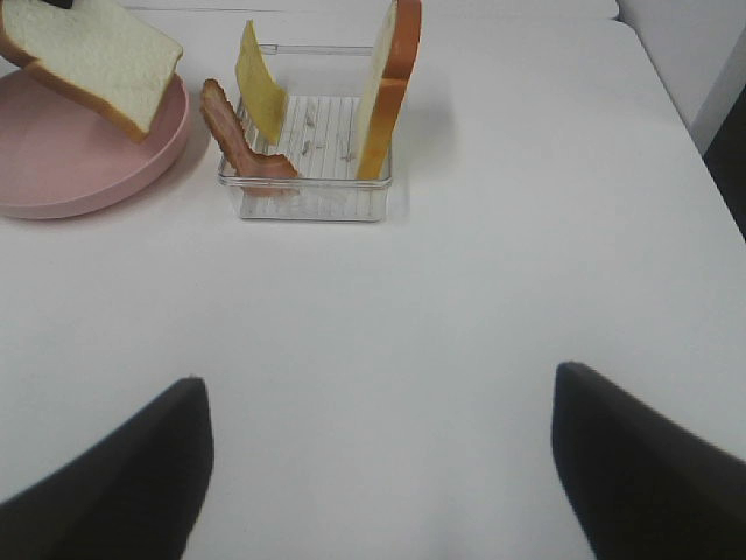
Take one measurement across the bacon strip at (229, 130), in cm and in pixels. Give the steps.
Actual size: about 7.8 cm
Endpoints: (200, 98), (272, 177)
Size in pixels = sqrt((272 - 200)^2 + (177 - 98)^2) = 107 px
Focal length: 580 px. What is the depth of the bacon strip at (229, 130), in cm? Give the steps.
Depth = focal length * actual size / size in pixels = 580 * 7.8 / 107 = 42.3 cm
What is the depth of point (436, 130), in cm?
55.0
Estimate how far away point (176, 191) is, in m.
0.497
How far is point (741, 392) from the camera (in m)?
0.378
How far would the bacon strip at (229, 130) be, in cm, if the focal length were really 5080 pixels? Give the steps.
Depth = focal length * actual size / size in pixels = 5080 * 7.8 / 107 = 370.3 cm
